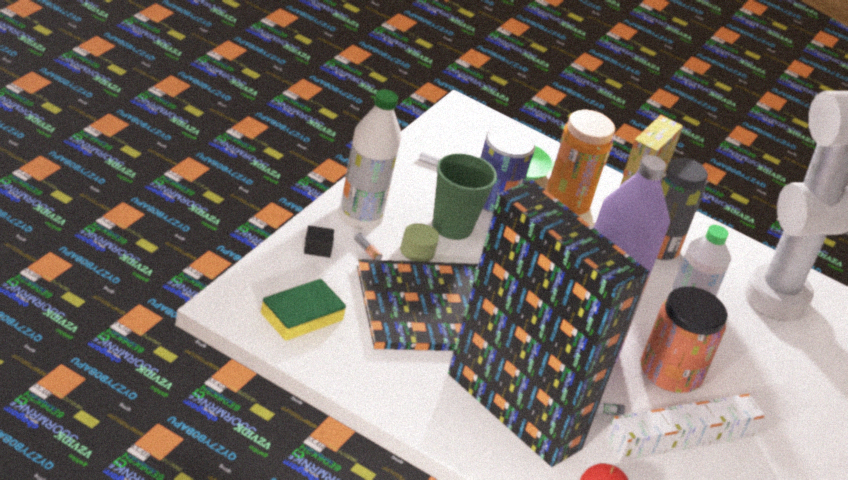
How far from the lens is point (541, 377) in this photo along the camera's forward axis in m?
1.846

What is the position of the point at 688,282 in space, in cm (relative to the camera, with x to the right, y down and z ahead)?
(36.7, 5.9, 214.6)

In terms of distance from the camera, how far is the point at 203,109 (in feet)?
11.765

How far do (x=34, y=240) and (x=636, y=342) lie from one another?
1486 mm

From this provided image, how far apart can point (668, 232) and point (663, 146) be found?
12.7 cm

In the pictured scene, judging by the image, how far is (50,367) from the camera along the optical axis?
9.378 feet

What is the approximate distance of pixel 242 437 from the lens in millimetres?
2818

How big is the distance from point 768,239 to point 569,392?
1.928 meters

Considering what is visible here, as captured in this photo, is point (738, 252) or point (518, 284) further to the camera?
point (738, 252)

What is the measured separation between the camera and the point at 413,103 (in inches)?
148.77

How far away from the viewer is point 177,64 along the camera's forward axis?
3.708 metres

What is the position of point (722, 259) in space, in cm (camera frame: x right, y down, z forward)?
(40.9, 2.7, 212.1)

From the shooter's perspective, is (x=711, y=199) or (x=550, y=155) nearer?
(x=550, y=155)

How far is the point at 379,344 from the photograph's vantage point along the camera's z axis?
1985 millimetres

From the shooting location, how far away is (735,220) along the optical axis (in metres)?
3.663

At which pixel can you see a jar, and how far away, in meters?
(581, 160), 2.228 meters

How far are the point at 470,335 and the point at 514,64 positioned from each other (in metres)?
2.178

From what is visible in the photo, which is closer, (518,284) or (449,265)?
(518,284)
